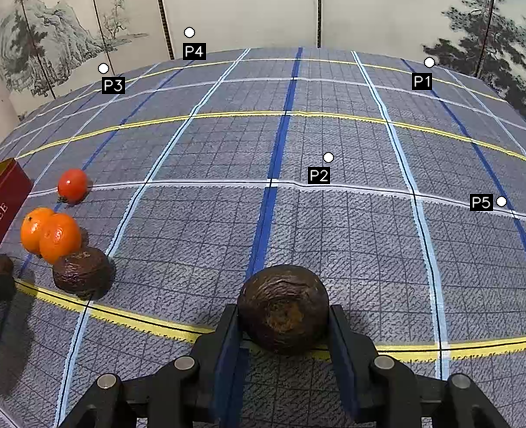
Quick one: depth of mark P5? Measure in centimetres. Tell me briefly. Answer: Mark P5 is at a depth of 16.1 centimeters.
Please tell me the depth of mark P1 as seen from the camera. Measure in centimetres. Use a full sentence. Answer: The distance from the camera to mark P1 comes out to 58.1 centimeters.
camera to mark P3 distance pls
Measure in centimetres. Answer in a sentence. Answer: Along the camera's viewing axis, mark P3 is 98.7 centimeters out.
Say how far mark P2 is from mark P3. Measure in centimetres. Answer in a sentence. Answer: Going straight from mark P2 to mark P3 covers 133.1 centimeters.
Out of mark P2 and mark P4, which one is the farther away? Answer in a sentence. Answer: Between mark P4 and mark P2, the one that lies farther from the camera is mark P4.
